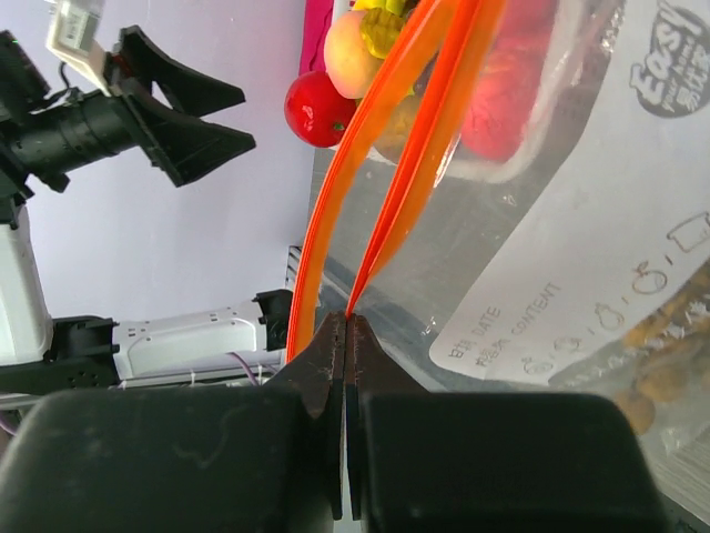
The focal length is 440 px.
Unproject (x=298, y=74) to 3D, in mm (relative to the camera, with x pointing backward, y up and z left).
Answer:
(-847, 374, 113)

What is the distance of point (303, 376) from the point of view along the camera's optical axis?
86mm

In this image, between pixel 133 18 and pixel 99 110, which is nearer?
pixel 99 110

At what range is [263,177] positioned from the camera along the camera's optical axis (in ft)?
2.914

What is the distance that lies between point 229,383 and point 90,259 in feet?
1.218

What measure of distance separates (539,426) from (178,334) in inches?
23.07

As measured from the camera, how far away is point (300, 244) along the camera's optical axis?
97.4 cm

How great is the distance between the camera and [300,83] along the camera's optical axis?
462 millimetres

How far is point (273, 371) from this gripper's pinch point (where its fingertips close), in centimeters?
88.0

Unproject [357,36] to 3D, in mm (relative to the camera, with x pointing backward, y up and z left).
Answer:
(-399, 212, -1)

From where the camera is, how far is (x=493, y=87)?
270 millimetres

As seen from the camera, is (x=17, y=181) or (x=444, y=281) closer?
(x=17, y=181)

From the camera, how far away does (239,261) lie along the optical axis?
3.054ft

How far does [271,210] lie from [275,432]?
90.8cm

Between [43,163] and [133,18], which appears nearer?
[43,163]

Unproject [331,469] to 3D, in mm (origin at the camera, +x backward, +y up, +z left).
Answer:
(-65, -30, 4)

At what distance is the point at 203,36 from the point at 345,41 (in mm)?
480

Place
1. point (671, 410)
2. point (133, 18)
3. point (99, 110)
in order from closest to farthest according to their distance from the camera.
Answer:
1. point (671, 410)
2. point (99, 110)
3. point (133, 18)

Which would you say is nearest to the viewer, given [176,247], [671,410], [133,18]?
[671,410]

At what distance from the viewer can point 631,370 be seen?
29.8 cm

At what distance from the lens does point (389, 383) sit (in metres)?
0.084

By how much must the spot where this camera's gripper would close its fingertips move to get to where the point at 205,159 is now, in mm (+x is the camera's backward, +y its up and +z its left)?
(-261, 119, 140)

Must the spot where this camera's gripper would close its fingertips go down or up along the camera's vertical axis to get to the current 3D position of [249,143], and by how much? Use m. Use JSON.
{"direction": "up", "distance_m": 0.137}

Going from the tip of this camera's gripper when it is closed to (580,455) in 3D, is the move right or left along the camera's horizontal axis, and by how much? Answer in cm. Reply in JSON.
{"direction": "right", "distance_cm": 1.9}

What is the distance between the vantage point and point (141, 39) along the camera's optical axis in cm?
41.4

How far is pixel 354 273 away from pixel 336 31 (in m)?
0.370

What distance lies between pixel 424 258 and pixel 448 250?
0.049 metres
